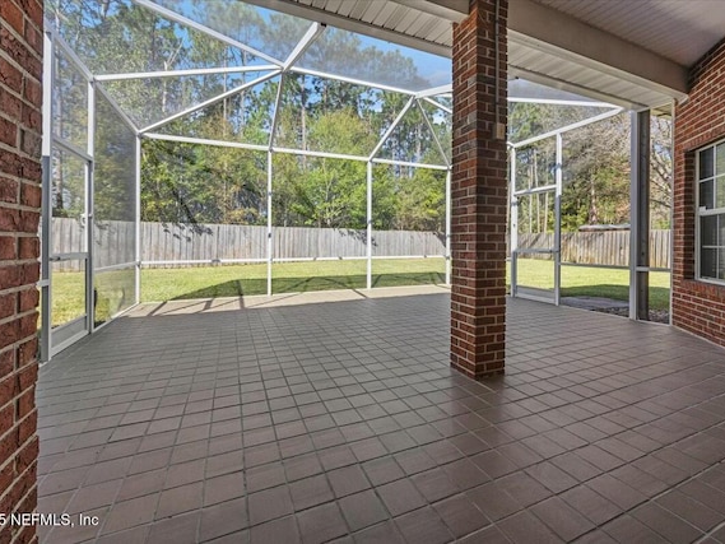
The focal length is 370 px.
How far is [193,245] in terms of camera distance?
351 inches

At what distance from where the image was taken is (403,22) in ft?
11.0

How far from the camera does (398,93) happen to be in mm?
6959

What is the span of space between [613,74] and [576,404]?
3883 millimetres

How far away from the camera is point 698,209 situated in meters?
4.69

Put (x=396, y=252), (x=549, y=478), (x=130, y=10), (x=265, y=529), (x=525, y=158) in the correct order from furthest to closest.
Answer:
(x=396, y=252), (x=525, y=158), (x=130, y=10), (x=549, y=478), (x=265, y=529)

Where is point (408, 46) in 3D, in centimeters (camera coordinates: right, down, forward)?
(47, -229, 372)

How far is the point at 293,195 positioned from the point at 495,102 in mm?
8880

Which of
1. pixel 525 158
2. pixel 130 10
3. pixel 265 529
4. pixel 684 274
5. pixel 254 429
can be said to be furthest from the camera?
pixel 525 158

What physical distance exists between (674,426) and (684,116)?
4.59 m

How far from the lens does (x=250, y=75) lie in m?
5.69

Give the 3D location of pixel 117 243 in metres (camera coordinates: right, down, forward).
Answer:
(-3.82, -0.44, 5.76)

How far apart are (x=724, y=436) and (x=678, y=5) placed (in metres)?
3.84

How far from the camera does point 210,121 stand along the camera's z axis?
6.91 m

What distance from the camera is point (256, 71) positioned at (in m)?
5.57

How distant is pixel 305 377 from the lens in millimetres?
3155

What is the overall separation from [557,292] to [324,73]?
5.74 metres

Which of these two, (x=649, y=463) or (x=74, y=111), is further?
(x=74, y=111)

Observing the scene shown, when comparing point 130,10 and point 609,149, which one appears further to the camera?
point 609,149

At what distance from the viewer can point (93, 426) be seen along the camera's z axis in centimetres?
232

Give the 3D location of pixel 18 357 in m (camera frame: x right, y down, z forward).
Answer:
(-1.03, 0.26, 1.11)

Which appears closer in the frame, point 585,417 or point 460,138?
point 585,417

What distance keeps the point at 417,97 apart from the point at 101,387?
21.6ft
